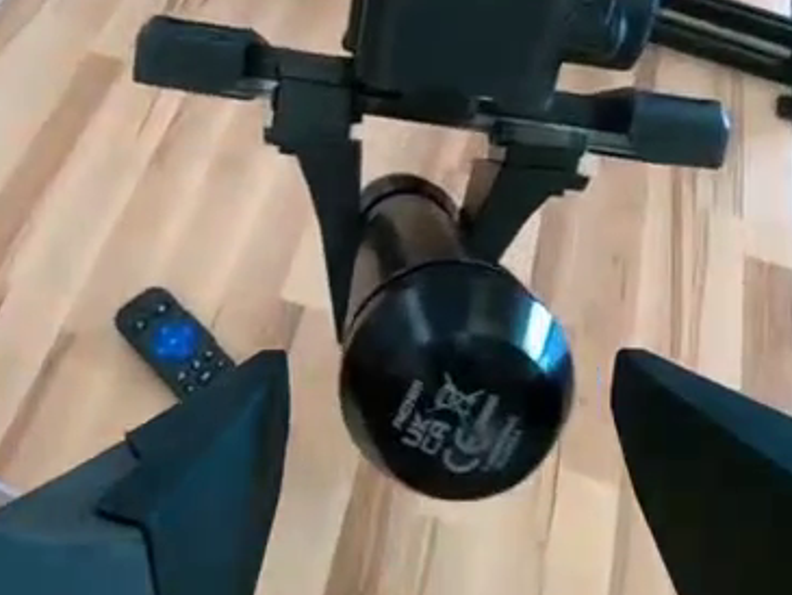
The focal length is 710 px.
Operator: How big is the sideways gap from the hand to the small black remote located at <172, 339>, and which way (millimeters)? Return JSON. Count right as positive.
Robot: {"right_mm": -156}
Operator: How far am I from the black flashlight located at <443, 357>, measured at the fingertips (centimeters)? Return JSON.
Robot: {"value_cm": 1.3}
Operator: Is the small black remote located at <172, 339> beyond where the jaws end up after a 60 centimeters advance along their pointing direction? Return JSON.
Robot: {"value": false}
